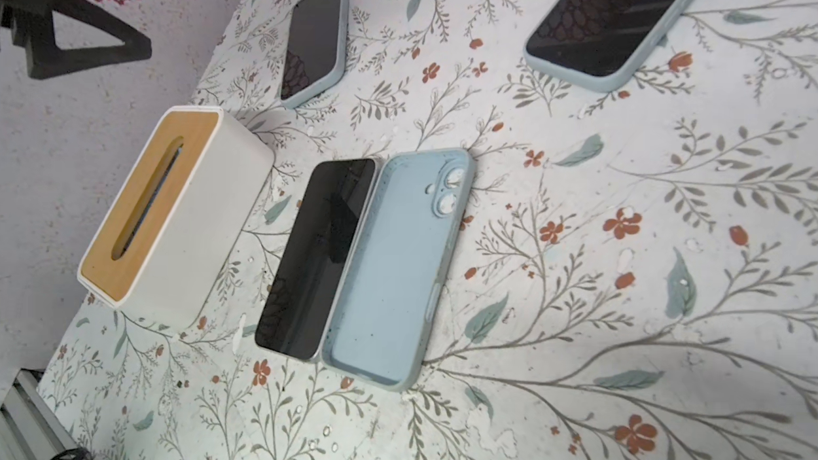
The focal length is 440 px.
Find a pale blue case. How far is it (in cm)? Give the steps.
Position in the image: (395, 277)
Opposite edges: (365, 379), (429, 151)
Size in the image = √((429 − 365)² + (379 − 151)²) = 237 px
True size ≈ 15.4 cm
Depth = focal length × true size / size in the image = 440 × 15.4 / 237 = 28.6 cm
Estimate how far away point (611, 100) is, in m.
0.255
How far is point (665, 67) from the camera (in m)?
0.245
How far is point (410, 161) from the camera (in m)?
0.321
